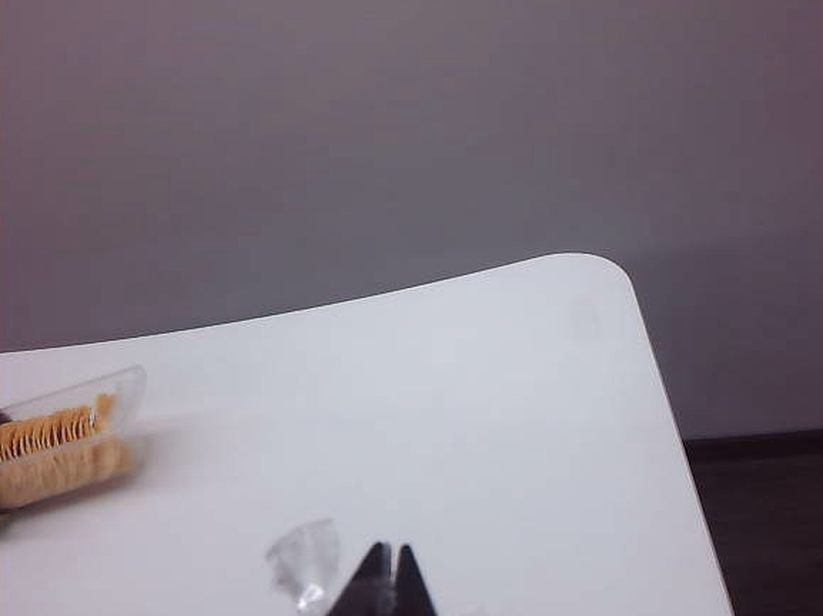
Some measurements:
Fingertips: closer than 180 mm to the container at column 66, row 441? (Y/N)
N
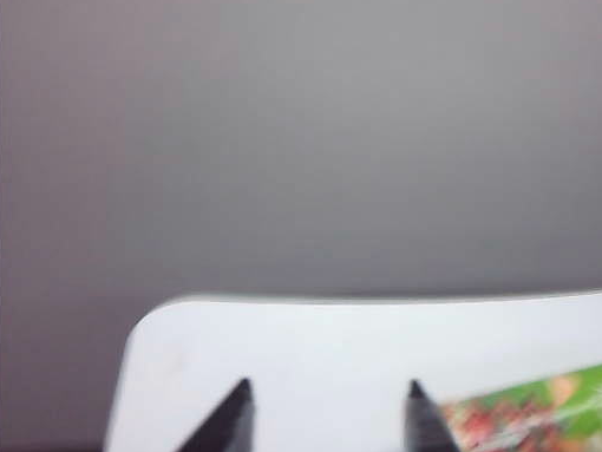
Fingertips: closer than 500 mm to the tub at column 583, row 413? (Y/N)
Y
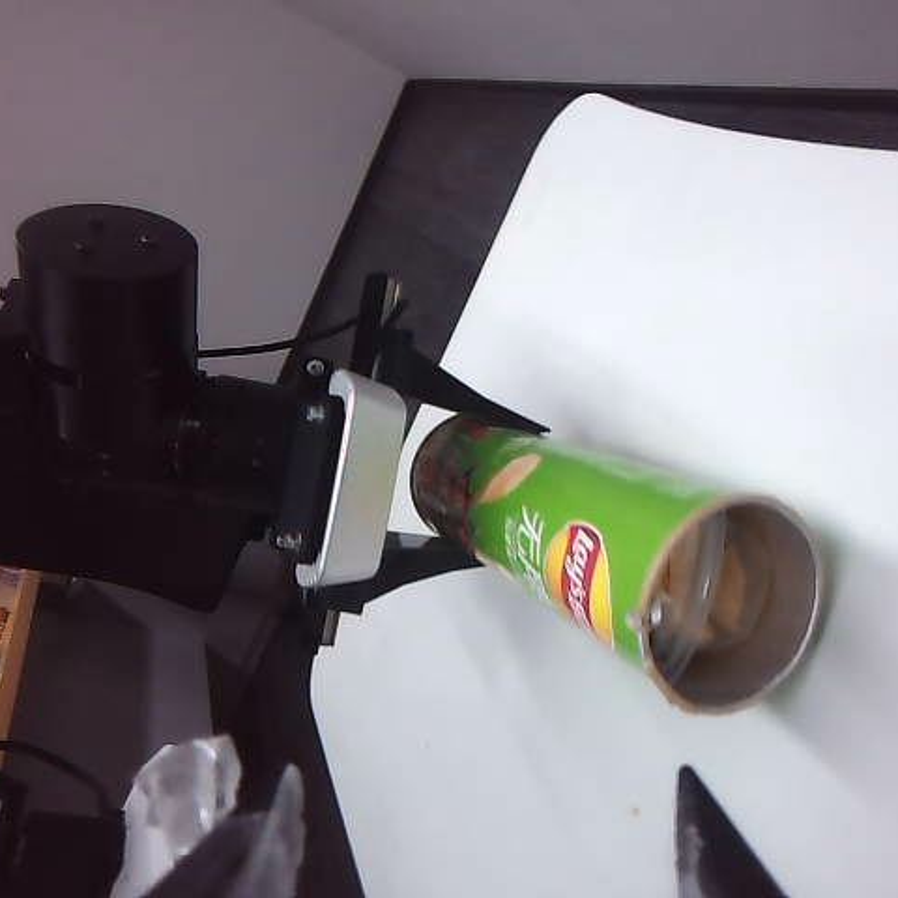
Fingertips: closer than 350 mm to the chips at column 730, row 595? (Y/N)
Y
